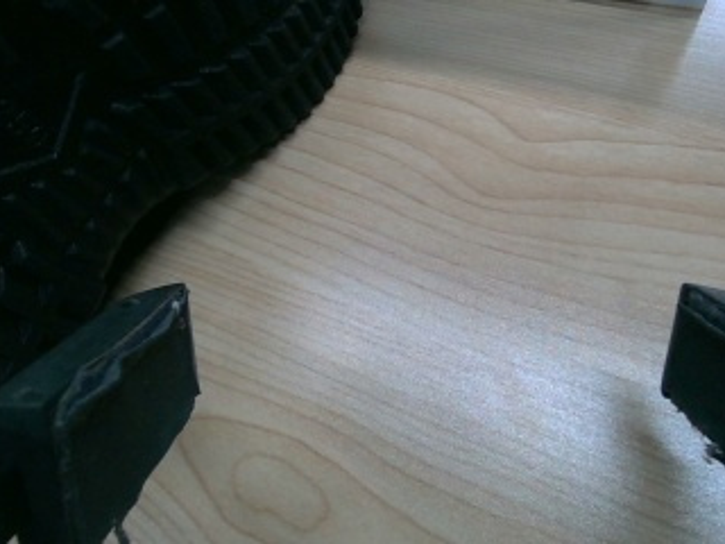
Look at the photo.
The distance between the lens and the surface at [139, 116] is 5 inches.
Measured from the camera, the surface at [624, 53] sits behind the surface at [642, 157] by 1 inch.
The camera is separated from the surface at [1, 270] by 4 inches.
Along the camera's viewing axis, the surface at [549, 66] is 7 inches out.
